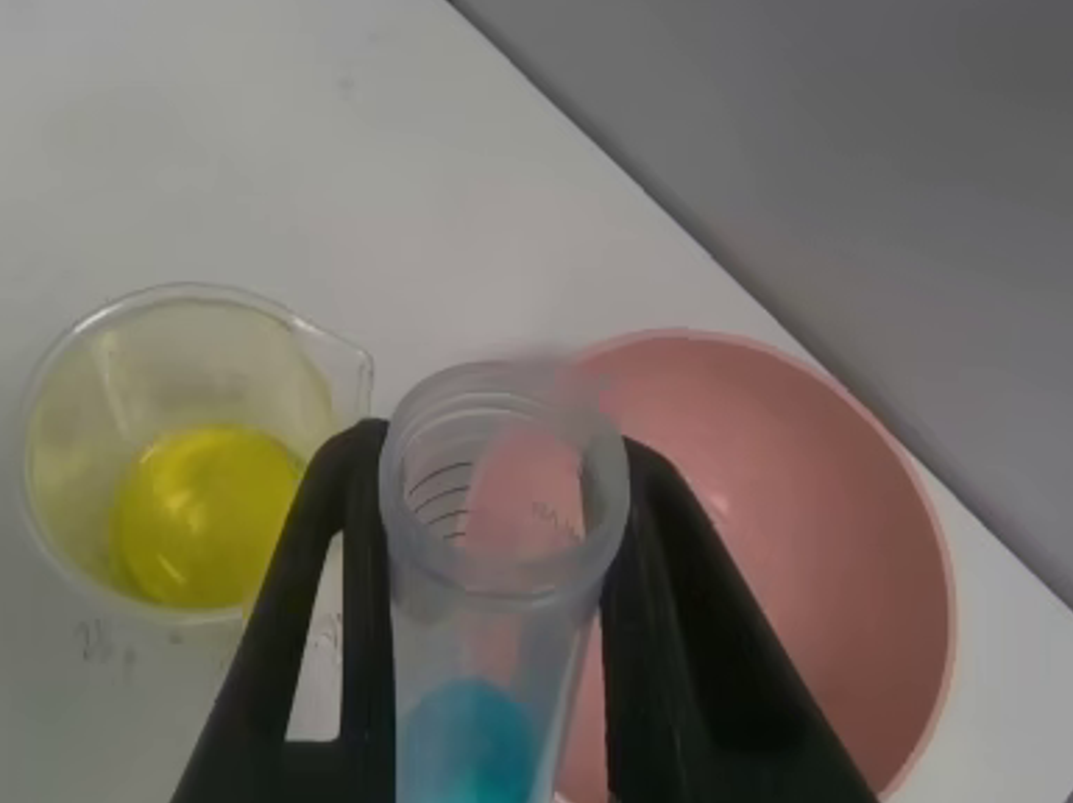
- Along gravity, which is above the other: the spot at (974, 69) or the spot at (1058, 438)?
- The spot at (974, 69)
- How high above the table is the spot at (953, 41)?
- 13.1 centimetres
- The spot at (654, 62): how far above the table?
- 5.3 centimetres
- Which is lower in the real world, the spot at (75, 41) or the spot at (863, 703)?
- The spot at (75, 41)
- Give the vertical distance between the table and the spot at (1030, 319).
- 8.5 centimetres
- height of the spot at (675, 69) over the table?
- 5.7 centimetres
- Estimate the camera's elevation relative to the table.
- 31.1 centimetres
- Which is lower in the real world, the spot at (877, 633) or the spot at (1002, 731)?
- The spot at (1002, 731)
